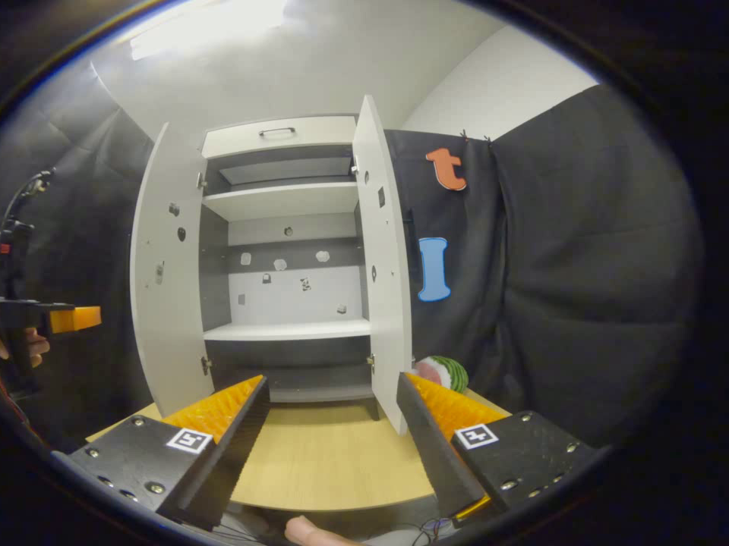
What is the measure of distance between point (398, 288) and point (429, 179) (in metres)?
0.901

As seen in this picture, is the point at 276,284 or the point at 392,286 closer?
the point at 392,286

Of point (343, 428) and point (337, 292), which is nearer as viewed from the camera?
point (343, 428)

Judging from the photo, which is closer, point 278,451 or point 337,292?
point 278,451

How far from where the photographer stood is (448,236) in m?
1.072

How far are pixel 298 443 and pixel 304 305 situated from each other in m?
0.547

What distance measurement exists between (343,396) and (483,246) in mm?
940

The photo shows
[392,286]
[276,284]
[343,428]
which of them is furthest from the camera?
[276,284]

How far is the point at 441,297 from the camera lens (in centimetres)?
106.4

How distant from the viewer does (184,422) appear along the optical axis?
68 millimetres

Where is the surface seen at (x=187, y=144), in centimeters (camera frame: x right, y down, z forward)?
(-47.9, -42.5, 45.6)

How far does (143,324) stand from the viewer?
1.061 ft

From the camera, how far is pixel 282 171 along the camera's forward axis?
79.0cm

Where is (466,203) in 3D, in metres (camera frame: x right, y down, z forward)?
(0.519, -0.390, 1.101)

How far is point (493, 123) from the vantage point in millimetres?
1058

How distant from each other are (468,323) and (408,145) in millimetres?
1044

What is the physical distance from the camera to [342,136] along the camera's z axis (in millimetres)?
672

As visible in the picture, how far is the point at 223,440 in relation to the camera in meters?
0.065

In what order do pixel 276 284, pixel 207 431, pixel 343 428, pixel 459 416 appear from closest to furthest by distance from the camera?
pixel 207 431
pixel 459 416
pixel 343 428
pixel 276 284

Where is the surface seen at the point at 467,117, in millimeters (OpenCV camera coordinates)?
(764, -1210, 1252)

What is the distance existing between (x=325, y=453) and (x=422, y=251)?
94.1 cm

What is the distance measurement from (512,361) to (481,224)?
0.801m

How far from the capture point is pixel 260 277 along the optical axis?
2.725ft
